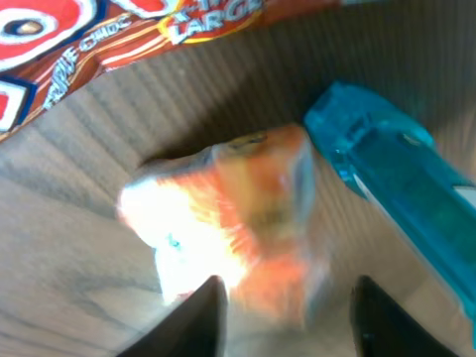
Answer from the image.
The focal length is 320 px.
Input: Suppose a check flags an error unless the red plastic snack packet at (x=44, y=45) sits left of the gripper from the camera's view. Would the check pass?
Output: yes
Input: Would you need to add to the red plastic snack packet at (x=44, y=45)'s x-coordinate to reach the centre's x?
Output: yes
